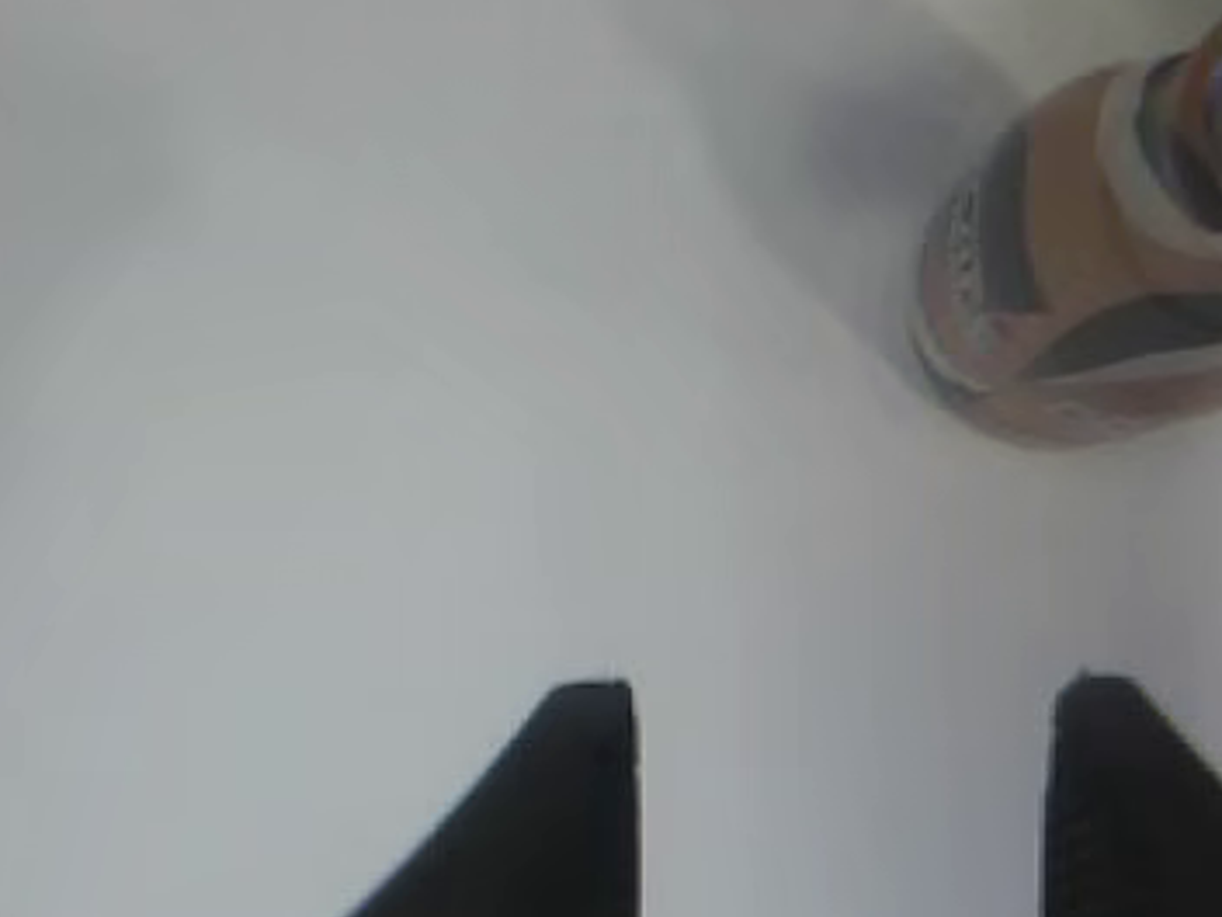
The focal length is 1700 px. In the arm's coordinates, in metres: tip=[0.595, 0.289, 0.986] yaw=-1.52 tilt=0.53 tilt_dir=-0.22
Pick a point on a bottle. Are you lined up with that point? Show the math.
Bottle: at (1147, 244)
Where the gripper would land: (658, 675)
Error right in the picture ≈ 0.057 m
Error up in the picture ≈ 0.062 m
Picture right, in the arm's axes = (cos(yaw), sin(yaw)) = (cos(-1.52), sin(-1.52)) = (0.051, -0.999)
Picture up, in the arm's axes = (-sin(yaw), cos(yaw)) = (0.999, 0.051)
Move = error right * picture right + error up * picture up = 0.057 * (0.051, -0.999) + 0.062 * (0.999, 0.051) = (0.065, -0.054) m
Target = tip + move = (0.595, 0.289) + (0.065, -0.054) = (0.660, 0.235) m
Length of the move = sqrt(0.065^2 + (-0.054)^2) = 0.085 m
Lined up (within 0.02 m)? 0.085 >= 0.02, so no
